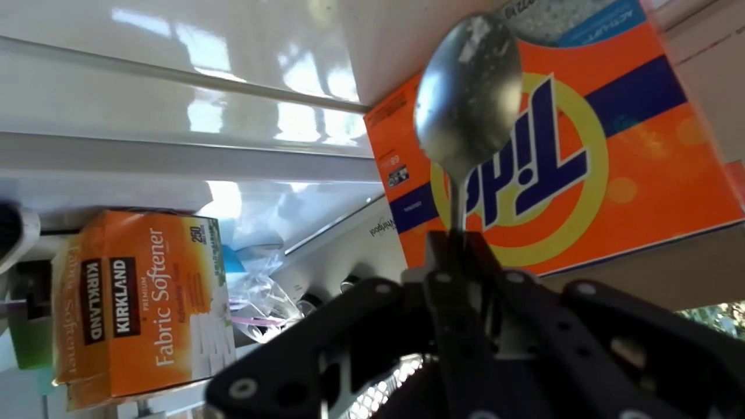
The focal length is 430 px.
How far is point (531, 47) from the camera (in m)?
0.281
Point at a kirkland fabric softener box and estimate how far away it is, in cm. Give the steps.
Position in the image: (152, 309)
Opposite edges: (124, 211), (148, 393)
Apparent size = √((148 − 124)² + (393 − 211)²) = 184 px
Physical size ≈ 18.5 cm
Distance from the camera = focal length × physical size ÷ apparent size = 430 × 18.5 ÷ 184 = 43.2 cm
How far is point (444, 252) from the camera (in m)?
0.147
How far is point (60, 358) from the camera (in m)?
0.423
